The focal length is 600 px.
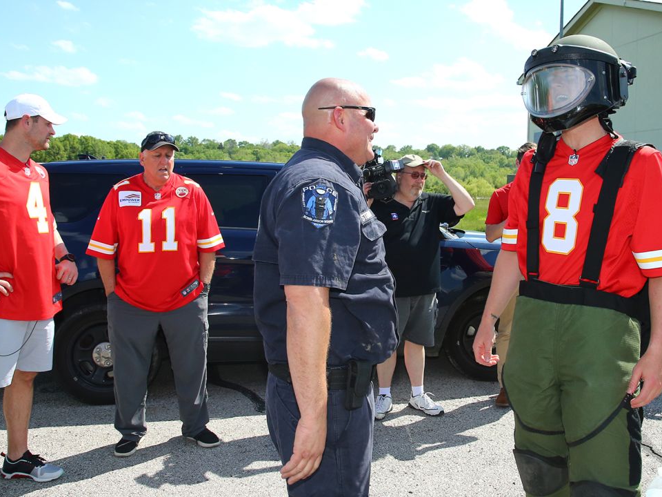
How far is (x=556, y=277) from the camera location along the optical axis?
2.31 meters

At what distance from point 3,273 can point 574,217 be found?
296 centimetres

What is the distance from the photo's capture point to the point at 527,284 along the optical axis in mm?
2406

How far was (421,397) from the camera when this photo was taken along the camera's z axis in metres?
4.63

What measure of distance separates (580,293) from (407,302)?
2.31m

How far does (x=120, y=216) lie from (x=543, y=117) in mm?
2732

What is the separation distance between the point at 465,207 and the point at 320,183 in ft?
9.30

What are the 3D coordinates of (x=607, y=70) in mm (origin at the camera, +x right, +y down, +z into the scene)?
(1065, -687, 2256)

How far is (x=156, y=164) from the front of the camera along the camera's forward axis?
3977 millimetres

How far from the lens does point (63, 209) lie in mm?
4899

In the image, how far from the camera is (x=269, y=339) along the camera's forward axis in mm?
2053

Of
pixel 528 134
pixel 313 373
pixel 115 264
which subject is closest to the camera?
pixel 313 373

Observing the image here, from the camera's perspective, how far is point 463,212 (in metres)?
4.49

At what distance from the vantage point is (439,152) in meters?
49.5

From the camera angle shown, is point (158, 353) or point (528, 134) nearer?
point (158, 353)

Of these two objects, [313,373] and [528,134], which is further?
[528,134]

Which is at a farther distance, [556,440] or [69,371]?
[69,371]

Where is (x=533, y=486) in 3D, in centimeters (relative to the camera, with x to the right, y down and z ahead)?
(81, 95, 236)

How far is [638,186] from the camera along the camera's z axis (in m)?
2.16

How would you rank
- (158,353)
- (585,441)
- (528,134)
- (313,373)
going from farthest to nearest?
(528,134)
(158,353)
(585,441)
(313,373)

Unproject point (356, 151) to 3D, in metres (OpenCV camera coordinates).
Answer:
(0.09, -0.35, 2.16)

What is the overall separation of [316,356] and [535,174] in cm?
128

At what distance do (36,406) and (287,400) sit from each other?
361 centimetres
